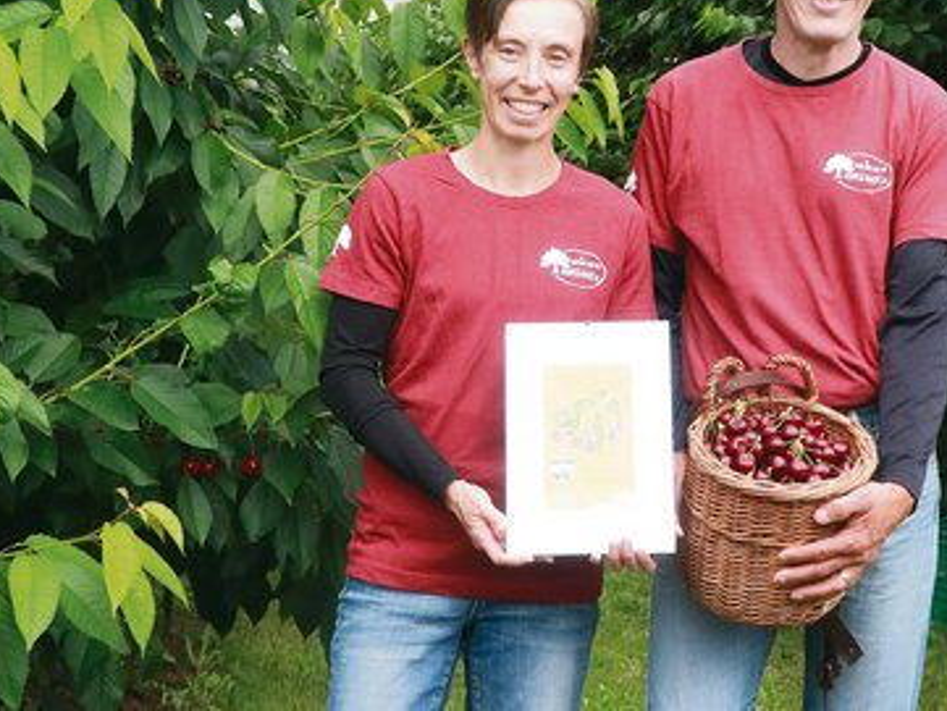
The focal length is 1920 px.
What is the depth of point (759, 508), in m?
2.393
